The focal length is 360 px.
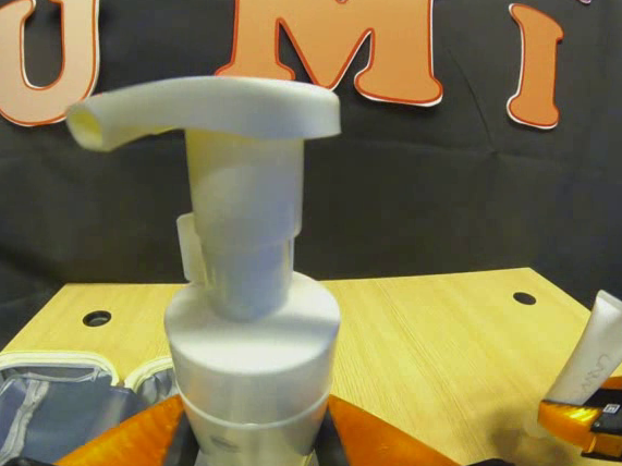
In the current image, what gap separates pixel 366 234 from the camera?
2.157 feet

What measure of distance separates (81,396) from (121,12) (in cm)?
61.5

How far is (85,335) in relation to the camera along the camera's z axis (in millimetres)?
479

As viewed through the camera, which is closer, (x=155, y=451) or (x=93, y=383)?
(x=155, y=451)

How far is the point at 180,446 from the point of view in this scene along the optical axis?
3.44 inches

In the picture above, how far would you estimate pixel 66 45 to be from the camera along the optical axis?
0.36 metres

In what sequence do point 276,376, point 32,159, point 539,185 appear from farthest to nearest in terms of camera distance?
point 539,185 > point 32,159 > point 276,376

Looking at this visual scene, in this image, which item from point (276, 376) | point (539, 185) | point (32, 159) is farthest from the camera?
point (539, 185)

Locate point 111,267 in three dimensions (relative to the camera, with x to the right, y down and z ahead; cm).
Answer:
(-39.1, 7.4, 60.5)

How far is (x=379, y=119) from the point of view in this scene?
550 millimetres

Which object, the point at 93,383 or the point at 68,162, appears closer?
the point at 93,383

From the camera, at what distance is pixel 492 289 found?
67.5 cm

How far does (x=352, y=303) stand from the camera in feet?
2.08

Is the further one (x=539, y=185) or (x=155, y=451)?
(x=539, y=185)

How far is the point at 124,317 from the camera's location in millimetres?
547

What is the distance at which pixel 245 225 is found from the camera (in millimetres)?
72

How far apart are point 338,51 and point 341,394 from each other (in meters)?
0.55

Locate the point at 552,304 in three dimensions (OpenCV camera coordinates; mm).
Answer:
(531, 159, 606)

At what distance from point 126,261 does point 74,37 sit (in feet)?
1.58

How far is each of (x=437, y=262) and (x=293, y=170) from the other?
71.3cm

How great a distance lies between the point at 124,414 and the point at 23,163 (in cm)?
51.5

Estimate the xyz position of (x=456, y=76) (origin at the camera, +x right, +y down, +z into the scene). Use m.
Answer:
(0.269, -0.313, 0.525)

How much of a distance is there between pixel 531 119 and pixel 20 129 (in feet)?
3.13
